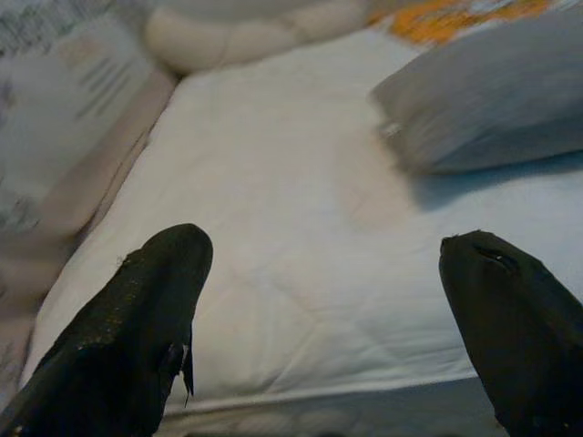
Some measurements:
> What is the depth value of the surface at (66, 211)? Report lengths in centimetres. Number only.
60.4
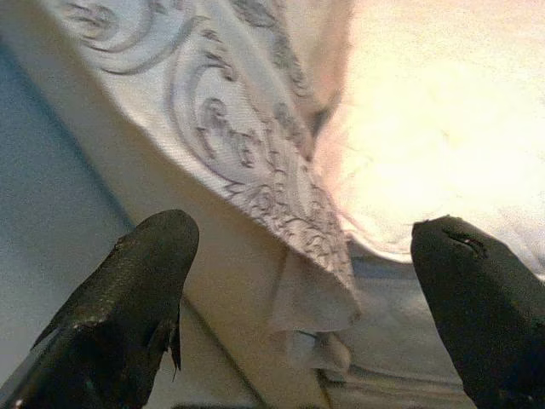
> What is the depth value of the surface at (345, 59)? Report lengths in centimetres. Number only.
74.1
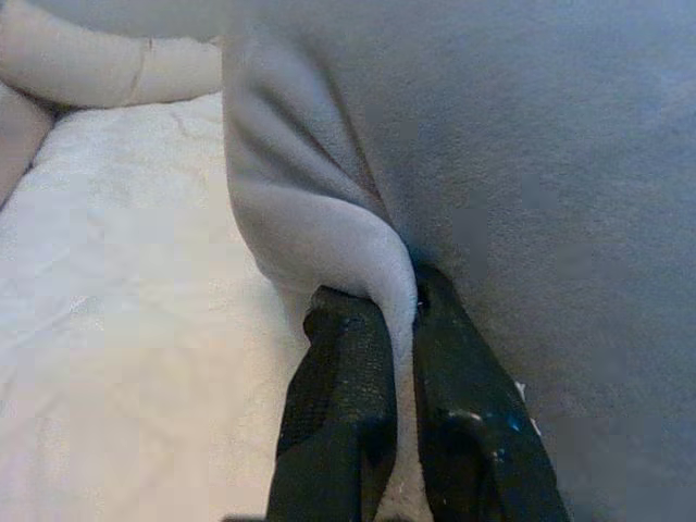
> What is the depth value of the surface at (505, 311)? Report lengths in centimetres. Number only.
8.7
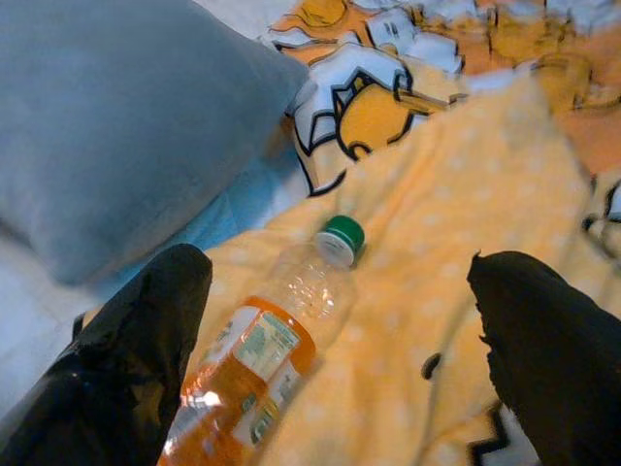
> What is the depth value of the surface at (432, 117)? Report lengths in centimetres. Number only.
35.3
